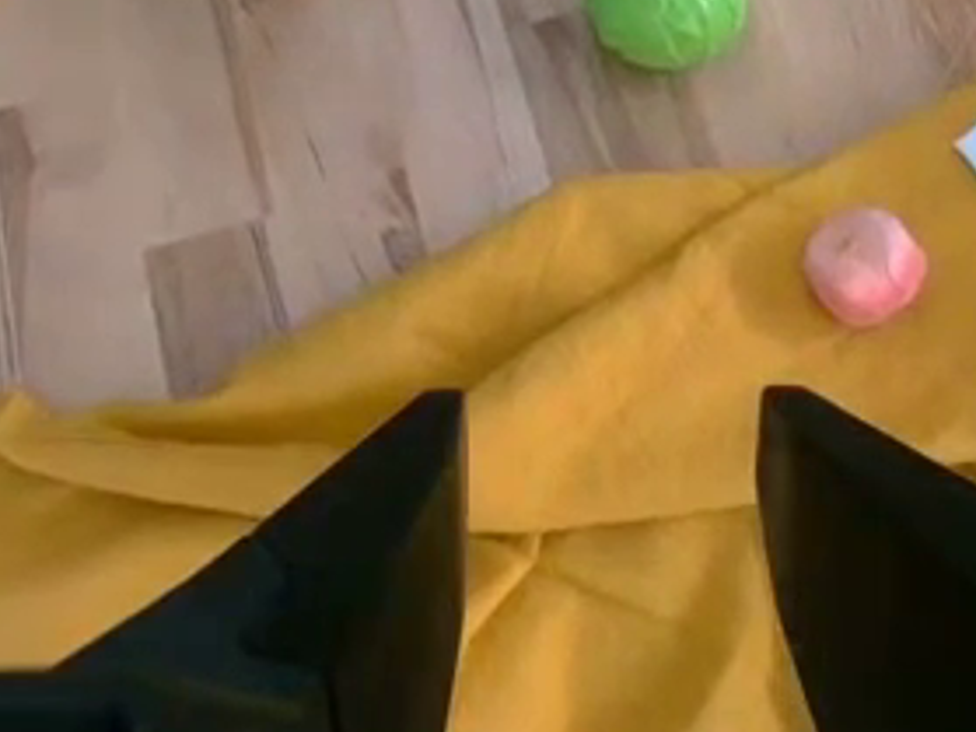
Am I right that the pink toy is wider than 1.3 centimetres? (Y/N) Y
How far does the pink toy lie from the point of view of this shot in centimetres? Roughly is fine. Spell it out. thirty-one centimetres
